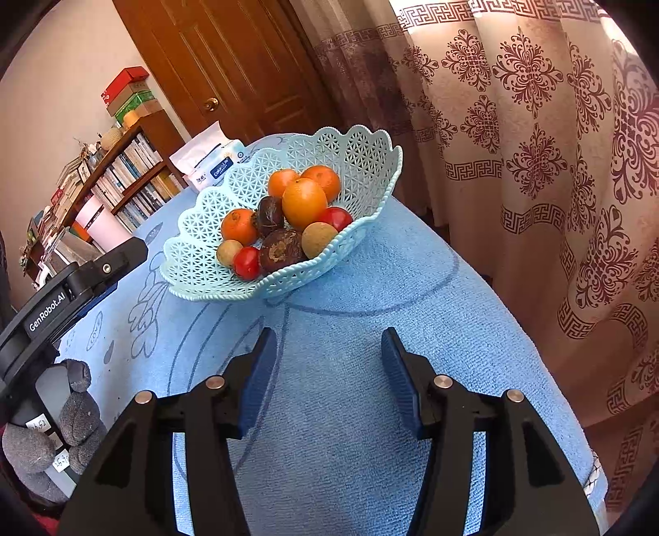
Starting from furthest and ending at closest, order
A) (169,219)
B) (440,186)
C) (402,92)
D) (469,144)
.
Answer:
1. (440,186)
2. (402,92)
3. (469,144)
4. (169,219)

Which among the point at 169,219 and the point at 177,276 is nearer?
the point at 177,276

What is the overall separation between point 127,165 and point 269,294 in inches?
56.69

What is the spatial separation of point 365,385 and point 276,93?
4.319ft

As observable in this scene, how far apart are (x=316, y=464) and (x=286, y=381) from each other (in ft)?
0.17

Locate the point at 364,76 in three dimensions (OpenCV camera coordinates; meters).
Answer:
(0.124, -0.633, 0.643)

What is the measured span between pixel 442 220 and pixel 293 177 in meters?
0.92

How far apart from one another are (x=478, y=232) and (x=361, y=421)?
0.71 m

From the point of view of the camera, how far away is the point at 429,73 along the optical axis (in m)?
0.38

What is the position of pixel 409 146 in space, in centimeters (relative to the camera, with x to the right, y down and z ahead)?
(31.0, -46.3, 83.1)

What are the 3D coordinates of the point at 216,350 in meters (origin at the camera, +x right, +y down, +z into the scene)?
(-0.082, 0.059, 0.169)

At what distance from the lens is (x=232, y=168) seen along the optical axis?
257 mm

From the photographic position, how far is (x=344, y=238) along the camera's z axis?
117mm

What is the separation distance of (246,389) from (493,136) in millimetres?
644

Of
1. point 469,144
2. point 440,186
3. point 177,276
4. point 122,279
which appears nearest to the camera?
point 177,276

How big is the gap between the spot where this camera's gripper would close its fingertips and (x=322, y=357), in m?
0.01

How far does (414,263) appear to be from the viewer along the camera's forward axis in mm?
150

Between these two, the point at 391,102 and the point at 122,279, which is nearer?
the point at 122,279

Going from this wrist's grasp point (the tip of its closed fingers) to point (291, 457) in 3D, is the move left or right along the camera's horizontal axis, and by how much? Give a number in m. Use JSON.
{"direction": "left", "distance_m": 0.018}

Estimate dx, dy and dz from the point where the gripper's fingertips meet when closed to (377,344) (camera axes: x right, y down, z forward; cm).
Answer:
(2.5, 0.2, -0.4)

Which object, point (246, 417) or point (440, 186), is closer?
point (246, 417)

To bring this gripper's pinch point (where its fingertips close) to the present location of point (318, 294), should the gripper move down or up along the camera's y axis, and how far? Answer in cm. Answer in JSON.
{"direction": "up", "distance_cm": 2.1}

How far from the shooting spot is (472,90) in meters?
0.37

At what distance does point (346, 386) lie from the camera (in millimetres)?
116

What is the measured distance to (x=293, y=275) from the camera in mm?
120

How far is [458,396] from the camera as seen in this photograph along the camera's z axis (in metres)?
0.06

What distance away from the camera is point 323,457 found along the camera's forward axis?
0.09m
